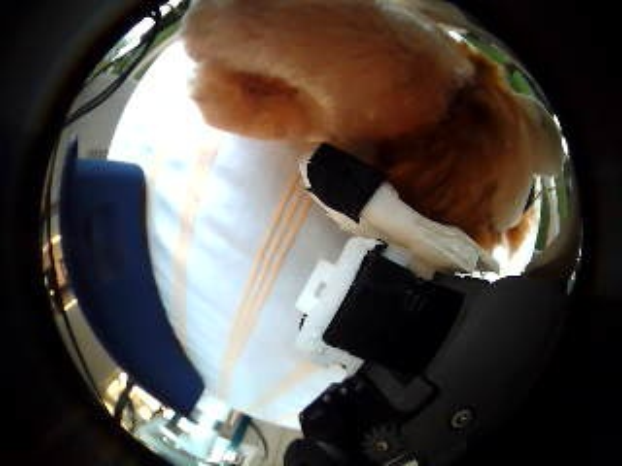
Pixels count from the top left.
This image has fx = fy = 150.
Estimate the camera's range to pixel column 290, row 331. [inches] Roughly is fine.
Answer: 3 in
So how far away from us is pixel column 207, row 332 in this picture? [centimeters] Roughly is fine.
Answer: 10 cm
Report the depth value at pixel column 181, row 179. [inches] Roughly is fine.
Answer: 3 in
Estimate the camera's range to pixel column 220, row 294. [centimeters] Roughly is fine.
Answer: 9 cm
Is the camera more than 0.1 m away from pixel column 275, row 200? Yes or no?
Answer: No
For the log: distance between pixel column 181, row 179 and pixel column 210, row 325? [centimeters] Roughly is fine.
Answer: 12 cm
